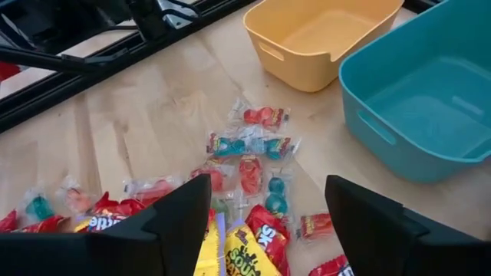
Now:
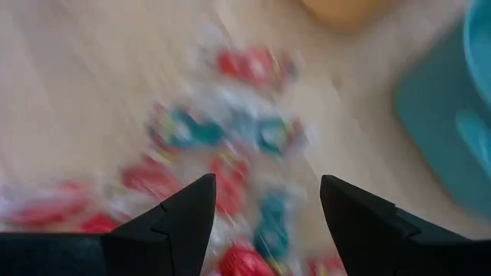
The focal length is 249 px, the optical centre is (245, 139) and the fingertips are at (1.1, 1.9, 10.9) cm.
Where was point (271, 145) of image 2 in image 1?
[273, 152]
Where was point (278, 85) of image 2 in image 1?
[278, 124]
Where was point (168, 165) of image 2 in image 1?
[216, 166]
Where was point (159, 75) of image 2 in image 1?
[213, 125]
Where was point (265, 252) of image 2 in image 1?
[272, 210]
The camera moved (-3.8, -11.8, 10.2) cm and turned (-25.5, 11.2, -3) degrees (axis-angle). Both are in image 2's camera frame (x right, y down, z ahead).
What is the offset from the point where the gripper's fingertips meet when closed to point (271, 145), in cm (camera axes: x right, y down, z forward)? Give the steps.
Same point in image 1: (273, 152)
Lens distortion: small
With the camera's turn undone = (273, 152) rotated by (25.5, -11.2, 3) degrees = (226, 36)
Disparity in y = 36 - 145 = -109 px
Pixels from centre = 36 - 139 = -103 px
Depth = (focal length * move down - pixels from centre * move ahead) / disparity = (249 * (-11.8) - (-103) * 10.2) / (-109) = (-2938.2 - (-1050.6)) / (-109) = -1887.6 / (-109) = 17.3 cm
Right of the camera = (x - centre x) * depth / focal length = (271 - 245) * 17.3 / 249 = 1.8 cm
Down from the camera = (y - centre y) * depth / focal length = (145 - 139) * 17.3 / 249 = 0.4 cm
Offset = (right, down, depth) - fingertips = (1.8, 0.4, 17.3) - (1.1, 1.9, 10.9) = (0.7, -1.5, 6.4) cm
Between the fingers? no
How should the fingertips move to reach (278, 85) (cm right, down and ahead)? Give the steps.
Same point in image 1: (278, 124)
Lens distortion: small
With the camera's turn undone = (278, 124) rotated by (25.5, -11.2, 3) degrees = (233, 2)
Disparity in y = 2 - 85 = -83 px
Pixels from centre = 2 - 139 = -137 px
Depth = (focal length * move down - pixels from centre * move ahead) / disparity = (249 * (-11.8) - (-137) * 10.2) / (-83) = (-2938.2 - (-1397.4)) / (-83) = -1540.8 / (-83) = 18.6 cm
Right of the camera = (x - centre x) * depth / focal length = (278 - 245) * 18.6 / 249 = 2.5 cm
Down from the camera = (y - centre y) * depth / focal length = (85 - 139) * 18.6 / 249 = -4.0 cm
Offset = (right, down, depth) - fingertips = (2.5, -4.0, 18.6) - (1.1, 1.9, 10.9) = (1.4, -5.9, 7.7) cm
Between the fingers? no
